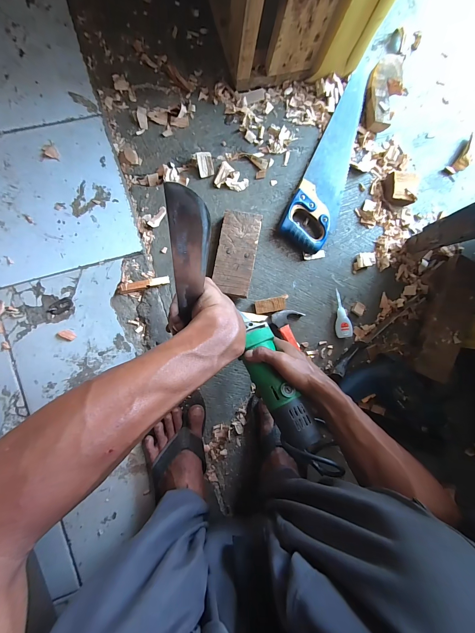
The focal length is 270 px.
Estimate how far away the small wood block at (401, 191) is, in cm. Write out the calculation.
Opposite edges: (382, 188), (418, 188)
Physical size ≈ 8.1 cm
Apparent size = 418 - 382 = 36 px
Distance from the camera = focal length * physical size / apparent size = 270 * 8.1 / 36 = 60.8 cm
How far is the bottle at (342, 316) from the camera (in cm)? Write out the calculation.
Opposite edges: (337, 289), (337, 338)
Physical size ≈ 10.8 cm
Apparent size = 338 - 289 = 49 px
Distance from the camera = focal length * physical size / apparent size = 270 * 10.8 / 49 = 59.5 cm
